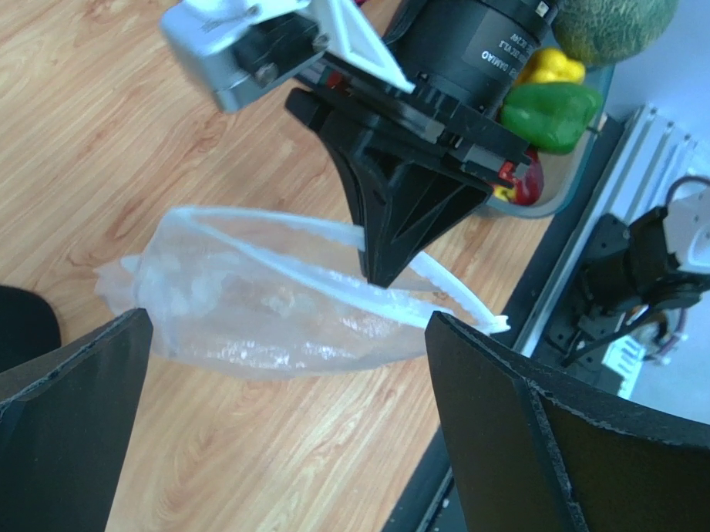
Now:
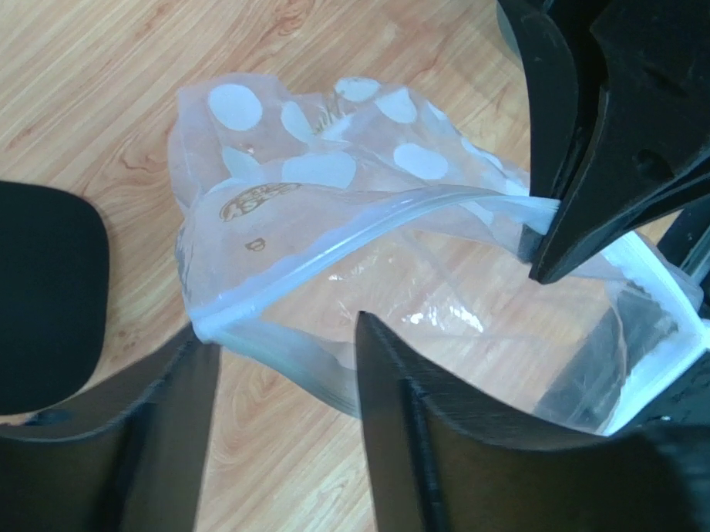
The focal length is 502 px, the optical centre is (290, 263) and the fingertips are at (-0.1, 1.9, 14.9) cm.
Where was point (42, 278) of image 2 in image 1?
out of view
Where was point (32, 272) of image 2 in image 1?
out of view
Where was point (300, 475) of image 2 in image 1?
[238, 523]
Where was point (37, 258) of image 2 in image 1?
out of view
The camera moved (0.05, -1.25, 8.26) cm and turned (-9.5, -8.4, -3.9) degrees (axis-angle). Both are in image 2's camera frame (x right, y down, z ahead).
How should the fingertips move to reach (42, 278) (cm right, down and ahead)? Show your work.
In image 1: out of view, so can't triangulate
Estimated depth ≈ 34.4 cm
Right of the camera ≈ -17.2 cm
Down from the camera ≈ 1.0 cm
From the fingertips = (right, down, depth) - fingertips = (-17.2, 1.0, 34.4) - (-0.1, 1.9, 14.9) = (-17.1, -0.9, 19.5) cm
Between the fingers? no
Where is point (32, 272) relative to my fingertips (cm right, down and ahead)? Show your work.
In image 1: out of view, so can't triangulate
Estimated depth ≈ 34.3 cm
Right of the camera ≈ -17.8 cm
Down from the camera ≈ 0.6 cm
From the fingertips = (right, down, depth) - fingertips = (-17.8, 0.6, 34.3) - (-0.1, 1.9, 14.9) = (-17.7, -1.3, 19.4) cm
Between the fingers? no
